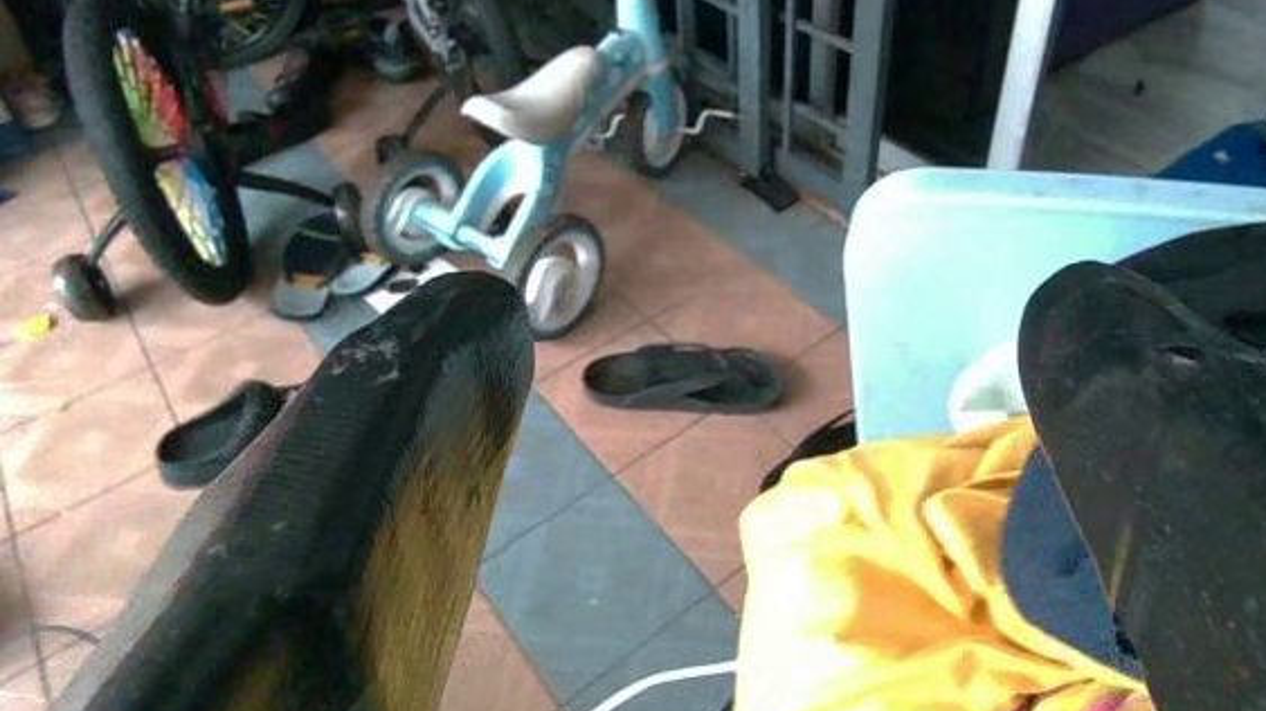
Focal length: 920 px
the black rubber sandal est. width (inches) = 3.1
the black rubber sandal longest visible dimension (inches) = 9.9
the black rubber sandal → the shirt length (inches) = 32.9
